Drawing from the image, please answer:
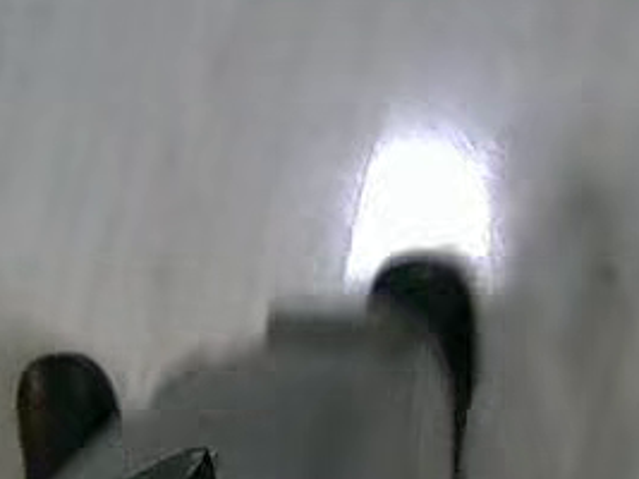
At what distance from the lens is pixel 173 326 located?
0.614 m

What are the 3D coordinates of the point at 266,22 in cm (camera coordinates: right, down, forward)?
(-3.0, -12.7, 60.4)

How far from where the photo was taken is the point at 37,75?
0.627 meters

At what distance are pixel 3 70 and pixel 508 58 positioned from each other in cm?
30.5

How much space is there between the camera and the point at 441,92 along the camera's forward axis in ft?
1.925

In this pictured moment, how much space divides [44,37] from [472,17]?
0.258m

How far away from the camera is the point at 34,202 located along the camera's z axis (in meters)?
0.627

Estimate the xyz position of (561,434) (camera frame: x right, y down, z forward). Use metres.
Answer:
(0.147, 0.119, 0.577)

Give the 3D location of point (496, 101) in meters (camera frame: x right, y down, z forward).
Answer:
(0.105, -0.081, 0.581)

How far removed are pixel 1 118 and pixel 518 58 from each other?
1.038 feet

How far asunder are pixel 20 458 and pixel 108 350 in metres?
0.092

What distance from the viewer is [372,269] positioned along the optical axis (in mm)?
594

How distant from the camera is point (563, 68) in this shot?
1.887 ft

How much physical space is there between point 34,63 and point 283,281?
0.654 feet

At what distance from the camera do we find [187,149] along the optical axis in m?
0.612

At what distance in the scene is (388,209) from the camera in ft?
1.941

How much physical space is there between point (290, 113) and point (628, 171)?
204 mm

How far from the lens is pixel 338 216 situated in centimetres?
59.6
